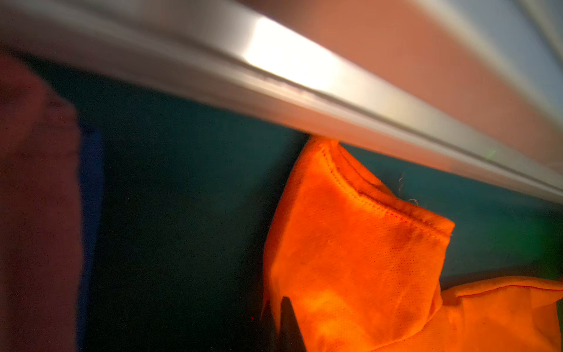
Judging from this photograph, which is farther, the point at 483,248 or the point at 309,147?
the point at 483,248

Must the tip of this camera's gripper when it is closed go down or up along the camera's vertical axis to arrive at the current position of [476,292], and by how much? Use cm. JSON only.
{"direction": "down", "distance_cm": 5.4}

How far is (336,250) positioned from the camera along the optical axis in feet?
0.38

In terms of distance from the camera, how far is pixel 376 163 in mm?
145

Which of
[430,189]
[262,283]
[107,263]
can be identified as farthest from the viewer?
[430,189]

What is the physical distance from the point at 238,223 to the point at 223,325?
0.152 ft

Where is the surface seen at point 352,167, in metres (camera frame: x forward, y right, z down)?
(0.121, 0.045, -0.008)

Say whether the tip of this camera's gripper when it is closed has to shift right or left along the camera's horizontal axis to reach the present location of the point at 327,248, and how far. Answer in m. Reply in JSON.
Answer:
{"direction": "right", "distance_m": 0.029}

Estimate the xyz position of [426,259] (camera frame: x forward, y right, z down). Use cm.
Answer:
(12.0, 9.0, 4.4)

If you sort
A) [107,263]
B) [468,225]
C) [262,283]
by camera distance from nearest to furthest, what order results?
[107,263]
[262,283]
[468,225]

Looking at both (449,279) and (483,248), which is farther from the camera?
(483,248)

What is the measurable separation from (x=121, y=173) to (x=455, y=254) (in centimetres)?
26.8

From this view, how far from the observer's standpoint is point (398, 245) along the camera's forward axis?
12.0 centimetres

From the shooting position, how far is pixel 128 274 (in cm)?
8.2

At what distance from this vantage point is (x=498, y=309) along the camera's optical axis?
0.700 ft

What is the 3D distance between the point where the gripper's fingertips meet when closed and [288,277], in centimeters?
1.4

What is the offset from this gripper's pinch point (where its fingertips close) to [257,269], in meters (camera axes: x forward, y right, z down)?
(0.011, -0.011, -0.007)

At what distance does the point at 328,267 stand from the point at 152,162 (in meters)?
0.10

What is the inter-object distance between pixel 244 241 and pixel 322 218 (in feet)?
0.15

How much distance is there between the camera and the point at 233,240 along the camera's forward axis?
10.1 centimetres

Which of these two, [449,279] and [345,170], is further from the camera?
[449,279]

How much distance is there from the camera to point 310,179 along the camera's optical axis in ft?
0.36

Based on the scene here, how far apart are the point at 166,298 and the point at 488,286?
0.30 metres

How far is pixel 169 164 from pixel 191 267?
46 mm

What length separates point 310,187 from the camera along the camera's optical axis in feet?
0.36

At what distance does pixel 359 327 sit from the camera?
0.388ft

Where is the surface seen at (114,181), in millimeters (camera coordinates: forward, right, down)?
(81, -68, 0)
